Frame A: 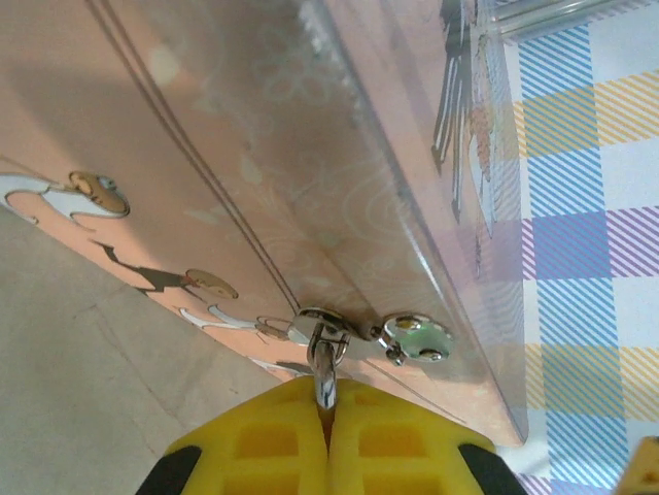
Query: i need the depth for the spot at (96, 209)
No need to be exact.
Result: 0.08 m.
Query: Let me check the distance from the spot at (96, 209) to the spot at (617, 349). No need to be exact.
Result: 0.62 m.
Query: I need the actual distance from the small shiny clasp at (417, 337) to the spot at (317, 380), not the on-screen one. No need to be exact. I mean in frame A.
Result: 0.02 m.
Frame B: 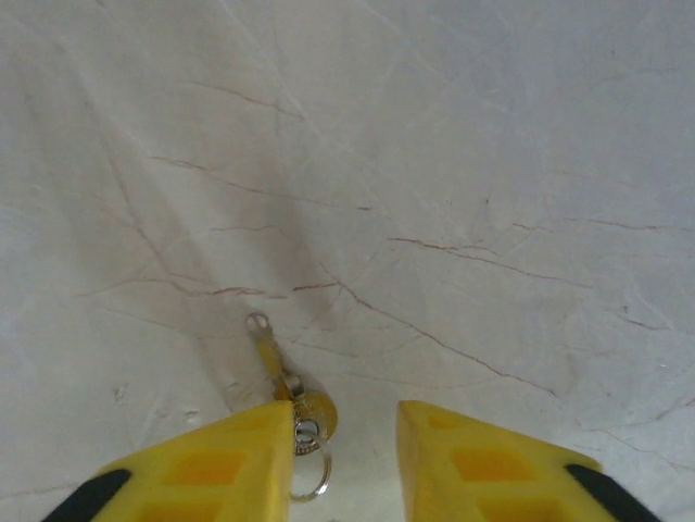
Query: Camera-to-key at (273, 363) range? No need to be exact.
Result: 0.10 m.
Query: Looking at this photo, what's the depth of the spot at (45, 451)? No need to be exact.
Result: 0.10 m.
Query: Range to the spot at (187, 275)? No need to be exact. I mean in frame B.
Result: 0.09 m.
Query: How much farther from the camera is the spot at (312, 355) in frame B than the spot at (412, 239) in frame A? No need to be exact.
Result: 0.04 m.
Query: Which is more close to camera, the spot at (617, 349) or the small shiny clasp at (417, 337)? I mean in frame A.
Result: The small shiny clasp at (417, 337).
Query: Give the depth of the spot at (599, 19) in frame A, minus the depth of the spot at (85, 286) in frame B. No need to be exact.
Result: 0.46 m.
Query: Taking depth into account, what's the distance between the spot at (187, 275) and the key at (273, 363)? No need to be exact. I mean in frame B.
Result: 0.03 m.
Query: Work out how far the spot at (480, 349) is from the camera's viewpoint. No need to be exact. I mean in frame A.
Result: 0.09 m.
